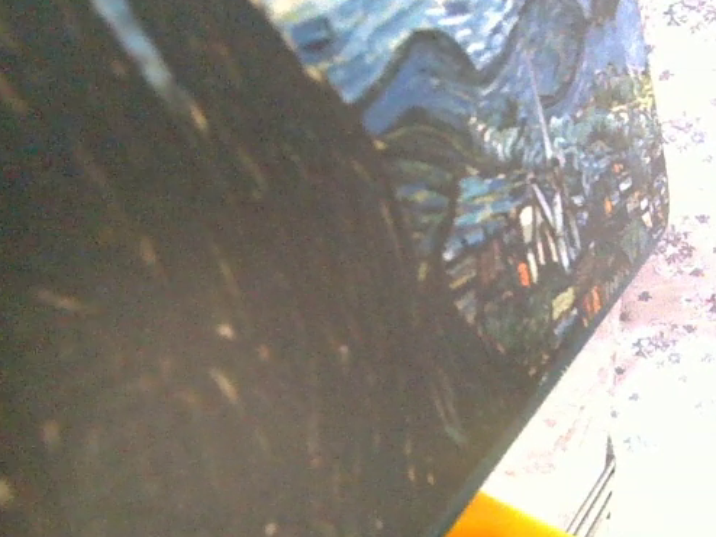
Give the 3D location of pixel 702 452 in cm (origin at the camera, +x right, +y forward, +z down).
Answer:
(37.1, 61.0, 19.9)

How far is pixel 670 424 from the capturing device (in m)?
0.626

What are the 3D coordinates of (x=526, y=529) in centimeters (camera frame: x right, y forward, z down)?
(2.0, 6.8, 3.1)

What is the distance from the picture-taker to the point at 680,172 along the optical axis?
596 mm

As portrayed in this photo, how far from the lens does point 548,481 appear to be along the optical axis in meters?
0.438

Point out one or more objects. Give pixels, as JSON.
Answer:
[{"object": "box", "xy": [239, 297]}]

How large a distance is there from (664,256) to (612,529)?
331mm

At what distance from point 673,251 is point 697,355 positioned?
11.4cm

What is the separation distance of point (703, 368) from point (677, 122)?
0.852 ft

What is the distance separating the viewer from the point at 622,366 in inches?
25.53

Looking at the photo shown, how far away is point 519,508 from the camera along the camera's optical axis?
0.387m

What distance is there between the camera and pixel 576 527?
21.15 inches

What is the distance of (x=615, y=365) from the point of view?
65.2 cm

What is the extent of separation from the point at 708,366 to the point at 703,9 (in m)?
0.362

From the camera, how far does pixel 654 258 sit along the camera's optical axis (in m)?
0.618
